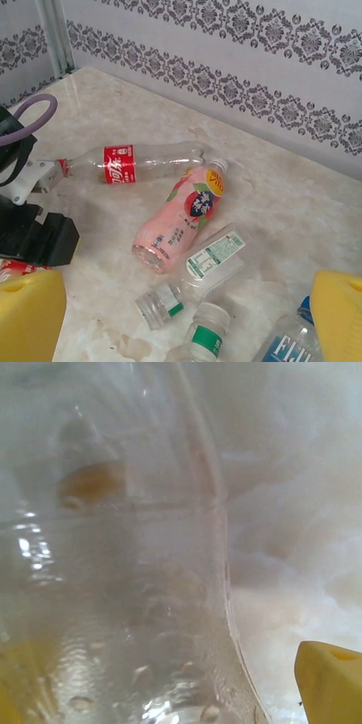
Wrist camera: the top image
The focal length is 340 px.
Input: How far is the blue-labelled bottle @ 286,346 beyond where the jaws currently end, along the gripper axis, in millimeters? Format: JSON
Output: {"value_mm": 159}
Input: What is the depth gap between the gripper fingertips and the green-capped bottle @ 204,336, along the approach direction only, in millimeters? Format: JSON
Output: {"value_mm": 172}
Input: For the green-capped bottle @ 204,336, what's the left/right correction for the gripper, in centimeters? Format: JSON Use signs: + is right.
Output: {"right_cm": 1.9}
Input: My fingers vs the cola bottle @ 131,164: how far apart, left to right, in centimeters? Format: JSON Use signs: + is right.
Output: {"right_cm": -8.6}
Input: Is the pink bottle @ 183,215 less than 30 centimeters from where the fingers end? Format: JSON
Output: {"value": false}
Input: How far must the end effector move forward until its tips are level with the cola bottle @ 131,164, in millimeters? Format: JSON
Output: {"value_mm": 404}
